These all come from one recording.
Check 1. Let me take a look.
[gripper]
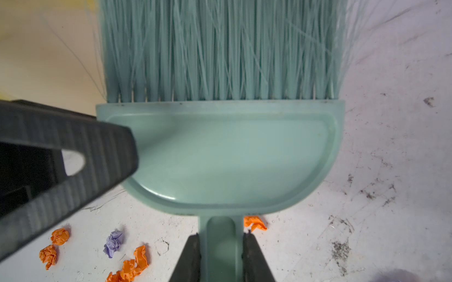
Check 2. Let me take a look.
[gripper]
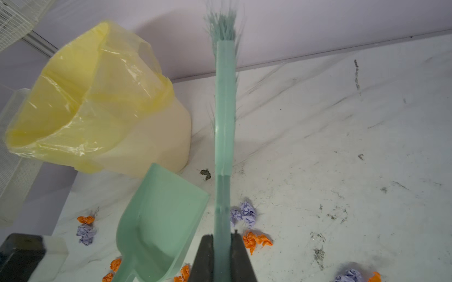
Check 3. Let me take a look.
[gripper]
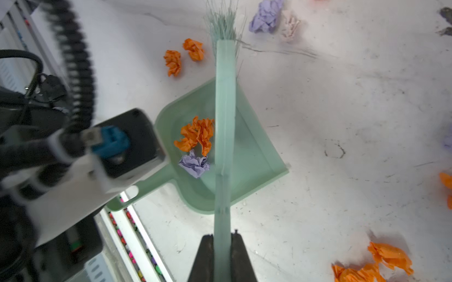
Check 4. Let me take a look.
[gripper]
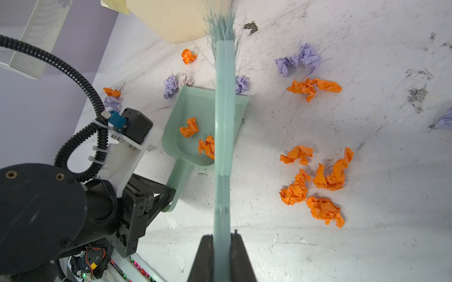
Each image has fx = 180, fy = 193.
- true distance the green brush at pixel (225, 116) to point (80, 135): 17 cm.
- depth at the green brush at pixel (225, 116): 9 cm.
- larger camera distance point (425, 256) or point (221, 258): Point (425, 256).
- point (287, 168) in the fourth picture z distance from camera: 25 cm.
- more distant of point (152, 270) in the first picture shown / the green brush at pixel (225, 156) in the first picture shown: Point (152, 270) in the first picture shown.
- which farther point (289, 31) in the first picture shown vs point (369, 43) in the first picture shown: Point (369, 43) in the first picture shown.
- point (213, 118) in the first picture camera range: 9 cm.
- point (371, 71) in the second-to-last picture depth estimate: 21 cm.
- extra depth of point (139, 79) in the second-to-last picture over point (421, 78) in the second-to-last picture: 8 cm.
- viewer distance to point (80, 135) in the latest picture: 18 cm.
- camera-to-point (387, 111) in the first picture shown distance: 21 cm.
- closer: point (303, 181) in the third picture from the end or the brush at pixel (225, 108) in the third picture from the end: The brush at pixel (225, 108) in the third picture from the end.
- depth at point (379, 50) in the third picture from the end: 38 cm.
